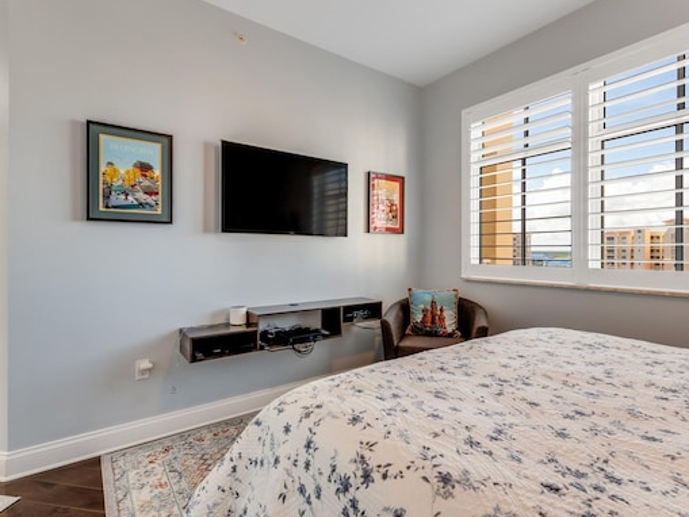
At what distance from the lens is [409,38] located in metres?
2.82

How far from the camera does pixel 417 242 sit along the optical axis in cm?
369

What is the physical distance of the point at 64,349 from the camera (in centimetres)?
196

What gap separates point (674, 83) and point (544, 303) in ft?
5.06

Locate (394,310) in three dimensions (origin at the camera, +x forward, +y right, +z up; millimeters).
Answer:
(3119, 426, -447)

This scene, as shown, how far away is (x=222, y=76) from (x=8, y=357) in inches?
82.1

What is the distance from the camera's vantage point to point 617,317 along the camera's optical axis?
2357 mm

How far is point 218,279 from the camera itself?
8.15 feet

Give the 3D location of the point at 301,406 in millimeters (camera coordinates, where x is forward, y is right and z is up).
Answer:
(1010, -122, -413)

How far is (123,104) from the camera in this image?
211cm

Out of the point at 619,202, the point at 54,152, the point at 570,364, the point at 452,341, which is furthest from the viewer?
the point at 452,341

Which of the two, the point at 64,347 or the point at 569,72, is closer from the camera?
the point at 64,347

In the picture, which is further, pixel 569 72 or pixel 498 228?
pixel 498 228

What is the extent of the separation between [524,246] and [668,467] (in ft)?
7.79

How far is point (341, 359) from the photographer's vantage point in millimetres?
3152

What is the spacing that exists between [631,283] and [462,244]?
1.27 m

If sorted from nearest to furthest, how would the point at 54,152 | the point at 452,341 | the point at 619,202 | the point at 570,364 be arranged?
the point at 570,364 < the point at 54,152 < the point at 619,202 < the point at 452,341

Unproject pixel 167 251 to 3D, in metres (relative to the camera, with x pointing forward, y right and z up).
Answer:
(2.28, -1.14, 0.05)

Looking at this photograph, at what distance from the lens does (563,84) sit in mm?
2621

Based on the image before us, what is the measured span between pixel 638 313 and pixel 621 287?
173 mm

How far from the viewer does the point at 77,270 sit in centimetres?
199

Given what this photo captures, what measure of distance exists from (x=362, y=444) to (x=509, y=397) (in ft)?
1.77

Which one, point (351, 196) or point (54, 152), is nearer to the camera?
point (54, 152)
